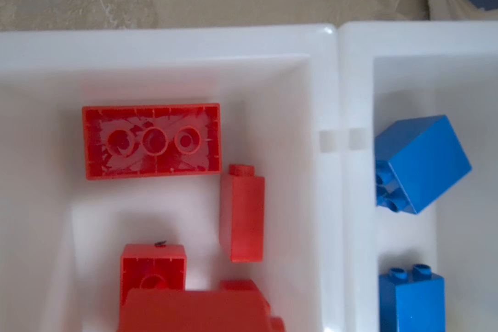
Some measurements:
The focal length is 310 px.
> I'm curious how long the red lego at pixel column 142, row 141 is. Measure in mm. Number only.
65
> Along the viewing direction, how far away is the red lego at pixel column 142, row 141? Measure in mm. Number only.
147
